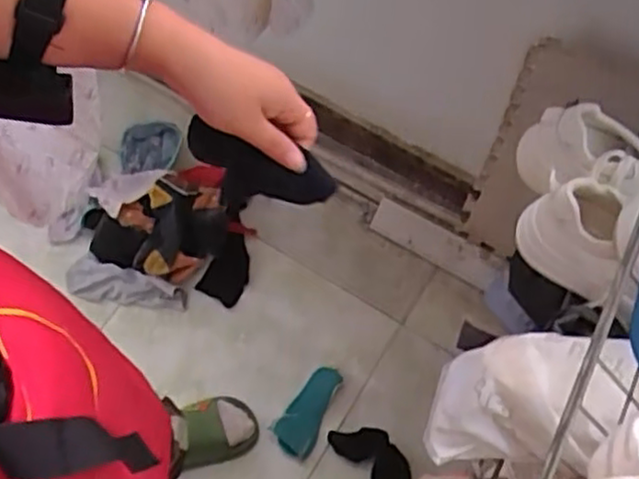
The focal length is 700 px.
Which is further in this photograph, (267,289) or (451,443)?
(267,289)

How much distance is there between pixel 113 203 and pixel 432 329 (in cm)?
68.7

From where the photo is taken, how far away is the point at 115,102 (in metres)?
1.614

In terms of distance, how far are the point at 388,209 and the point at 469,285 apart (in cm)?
22.4

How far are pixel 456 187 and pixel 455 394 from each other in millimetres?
832

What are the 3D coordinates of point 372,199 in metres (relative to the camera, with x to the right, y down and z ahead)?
(0.112, -0.084, 1.482)

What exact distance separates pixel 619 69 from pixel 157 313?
94.8 centimetres

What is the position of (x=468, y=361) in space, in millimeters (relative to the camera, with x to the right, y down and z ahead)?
(136, 112, 659)

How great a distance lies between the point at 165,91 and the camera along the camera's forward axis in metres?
1.615

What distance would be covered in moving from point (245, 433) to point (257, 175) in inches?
33.82

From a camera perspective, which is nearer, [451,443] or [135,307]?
[451,443]

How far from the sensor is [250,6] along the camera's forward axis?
798mm

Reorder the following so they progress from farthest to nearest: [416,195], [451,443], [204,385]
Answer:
[416,195], [204,385], [451,443]

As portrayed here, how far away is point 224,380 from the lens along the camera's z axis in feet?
4.426

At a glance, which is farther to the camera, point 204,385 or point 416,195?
point 416,195

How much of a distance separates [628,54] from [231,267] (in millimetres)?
837

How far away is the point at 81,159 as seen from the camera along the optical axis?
788mm

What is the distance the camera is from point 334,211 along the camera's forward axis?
148.2cm

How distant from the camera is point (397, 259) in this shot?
1460 mm

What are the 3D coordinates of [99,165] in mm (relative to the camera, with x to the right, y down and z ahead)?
(-500, -169, 1583)

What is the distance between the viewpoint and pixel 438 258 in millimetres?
1459

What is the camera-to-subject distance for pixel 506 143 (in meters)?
1.238

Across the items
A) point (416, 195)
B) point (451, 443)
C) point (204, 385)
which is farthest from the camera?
point (416, 195)
